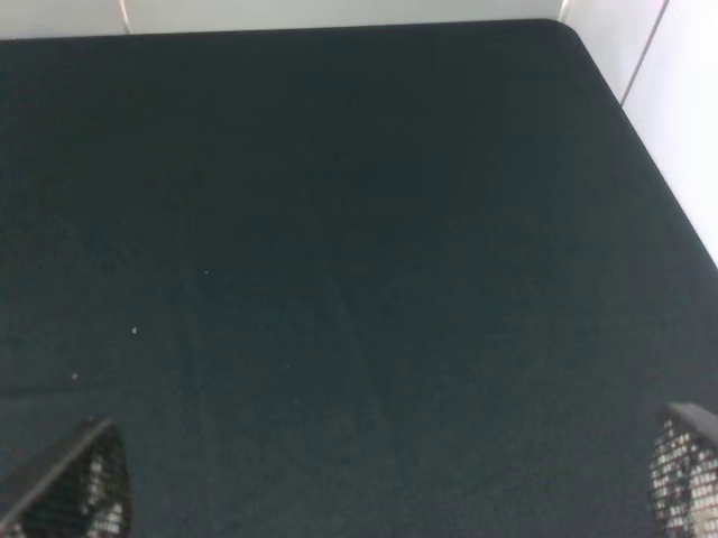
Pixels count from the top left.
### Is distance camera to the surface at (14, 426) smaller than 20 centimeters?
no

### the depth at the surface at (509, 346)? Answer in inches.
16.9 inches

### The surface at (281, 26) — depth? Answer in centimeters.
63.5 centimeters

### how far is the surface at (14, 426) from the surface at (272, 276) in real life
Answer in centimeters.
17.1 centimeters

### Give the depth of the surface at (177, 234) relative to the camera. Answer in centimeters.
47.0 centimeters

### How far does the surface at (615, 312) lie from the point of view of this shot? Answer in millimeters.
453 millimeters

